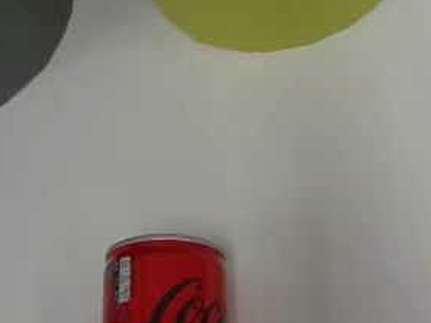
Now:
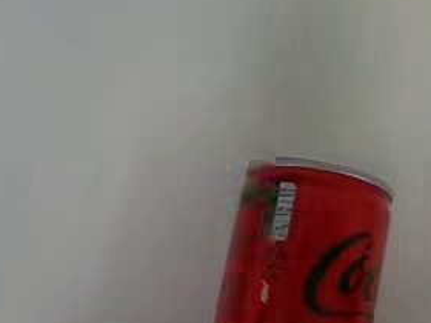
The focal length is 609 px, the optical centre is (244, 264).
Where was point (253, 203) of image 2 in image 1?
[110, 281]
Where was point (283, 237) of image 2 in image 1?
[127, 298]
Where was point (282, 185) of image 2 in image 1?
[121, 260]
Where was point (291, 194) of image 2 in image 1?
[128, 264]
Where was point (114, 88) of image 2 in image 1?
[19, 233]
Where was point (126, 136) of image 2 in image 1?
[33, 266]
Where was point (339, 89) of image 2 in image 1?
[186, 187]
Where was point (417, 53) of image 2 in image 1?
[239, 144]
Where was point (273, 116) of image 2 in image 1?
[140, 220]
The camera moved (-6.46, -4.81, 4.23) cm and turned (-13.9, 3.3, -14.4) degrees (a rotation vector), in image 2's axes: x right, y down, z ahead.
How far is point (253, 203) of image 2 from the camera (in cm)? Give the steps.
In image 1: (110, 281)
Lens distortion: small
With the camera's turn undone = (110, 281) rotated by (13.9, -3.3, 14.4) degrees = (87, 91)
Disparity in x = 87 - 253 = -166 px
Pixels from centre = 87 - 244 = -157 px
Depth = (focal length · move right - pixels from centre · move ahead) / disparity = (609 · (-6.46) - (-157) · 4.23) / (-166) = (-3934.14 - (-664.11)) / (-166) = -3270.03 / (-166) = 19.7 cm
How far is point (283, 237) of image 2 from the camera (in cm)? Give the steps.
In image 1: (127, 298)
Lens distortion: small
With the camera's turn undone = (127, 298) rotated by (13.9, -3.3, 14.4) degrees = (101, 114)
Disparity in x = 101 - 283 = -182 px
Pixels from centre = 101 - 244 = -143 px
Depth = (focal length · move right - pixels from centre · move ahead) / disparity = (609 · (-6.46) - (-143) · 4.23) / (-182) = (-3934.14 - (-604.89)) / (-182) = -3329.25 / (-182) = 18.3 cm
